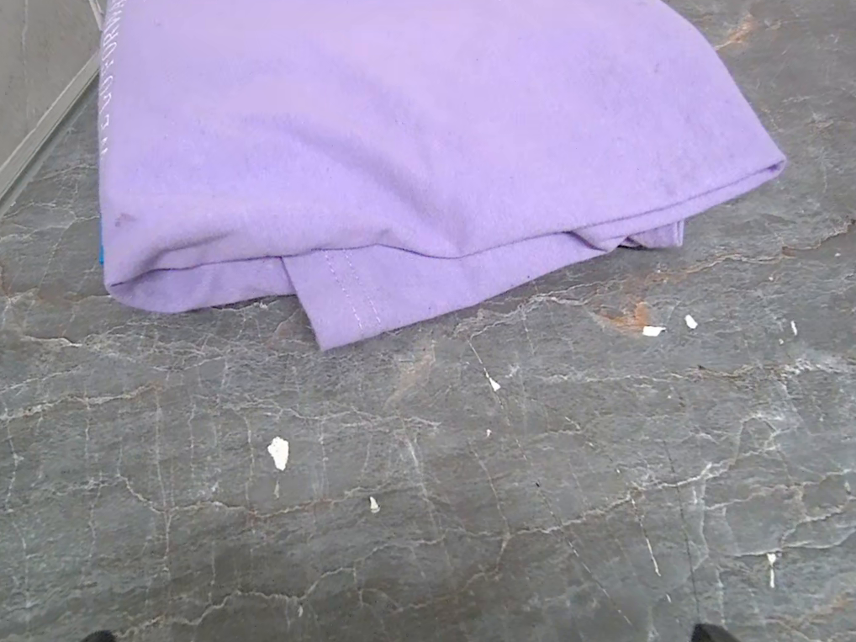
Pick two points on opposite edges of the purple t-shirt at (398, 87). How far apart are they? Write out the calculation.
Real size: about 21.4 cm
Edges: (100, 178), (666, 7)
Size in the image = sqrt((666 - 100)^2 + (178 - 7)^2) = 591 px
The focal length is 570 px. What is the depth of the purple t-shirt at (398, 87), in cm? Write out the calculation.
Distance = focal length * real size / size in the image = 570 * 21.4 / 591 = 20.6 cm
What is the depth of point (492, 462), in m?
0.168
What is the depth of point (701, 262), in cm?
20.8
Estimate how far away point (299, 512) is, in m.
0.163
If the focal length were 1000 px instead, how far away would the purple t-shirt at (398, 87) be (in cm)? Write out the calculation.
Distance = focal length * real size / size in the image = 1000 * 21.4 / 591 = 36.2 cm
